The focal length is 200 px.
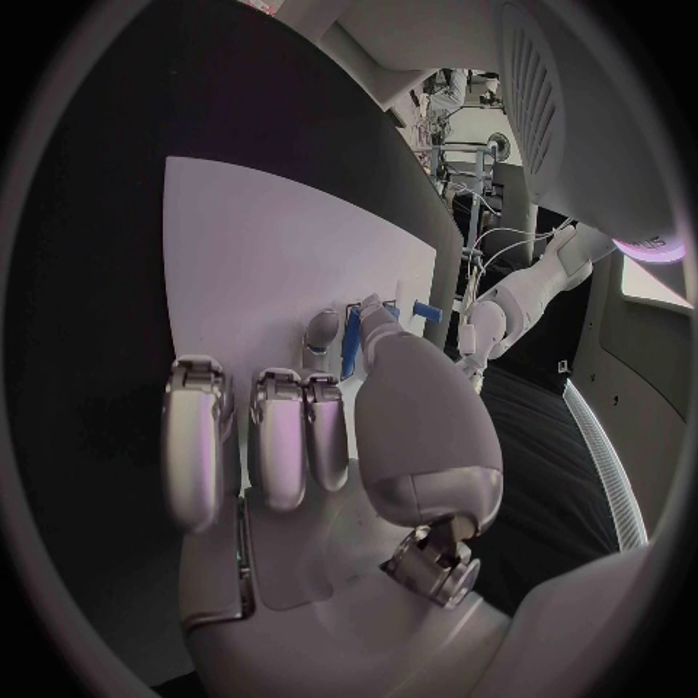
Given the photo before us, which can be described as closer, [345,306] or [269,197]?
[269,197]

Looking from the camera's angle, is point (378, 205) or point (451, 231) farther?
point (451, 231)

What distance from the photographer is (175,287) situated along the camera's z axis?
7.0 centimetres

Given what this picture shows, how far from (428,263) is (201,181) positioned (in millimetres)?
341

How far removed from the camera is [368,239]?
17.5cm

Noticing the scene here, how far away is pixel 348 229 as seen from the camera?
0.496 ft

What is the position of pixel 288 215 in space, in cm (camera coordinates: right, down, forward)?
(-3.4, -6.6, 10.9)

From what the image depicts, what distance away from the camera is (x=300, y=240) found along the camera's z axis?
12.0cm

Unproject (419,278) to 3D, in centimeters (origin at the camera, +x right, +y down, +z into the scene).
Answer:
(12.4, -9.2, 30.0)

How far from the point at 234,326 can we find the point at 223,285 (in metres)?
0.020

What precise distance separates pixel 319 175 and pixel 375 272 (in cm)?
10.1

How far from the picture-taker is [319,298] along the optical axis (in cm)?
14.6

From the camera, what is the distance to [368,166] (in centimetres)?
15.1

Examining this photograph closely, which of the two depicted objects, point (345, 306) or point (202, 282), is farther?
point (345, 306)

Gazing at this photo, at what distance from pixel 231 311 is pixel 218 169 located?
2.42 inches

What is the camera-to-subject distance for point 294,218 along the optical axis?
11.2 cm

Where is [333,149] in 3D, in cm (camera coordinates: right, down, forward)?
(-0.8, -12.0, 11.8)

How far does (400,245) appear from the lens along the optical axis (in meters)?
0.225

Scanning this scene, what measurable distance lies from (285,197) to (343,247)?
0.202 ft

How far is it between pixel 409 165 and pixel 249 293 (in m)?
0.238

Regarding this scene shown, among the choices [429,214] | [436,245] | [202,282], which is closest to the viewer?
[202,282]

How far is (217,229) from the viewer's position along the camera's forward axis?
0.259ft

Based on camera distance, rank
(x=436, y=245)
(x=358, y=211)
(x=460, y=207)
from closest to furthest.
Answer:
(x=358, y=211) < (x=436, y=245) < (x=460, y=207)
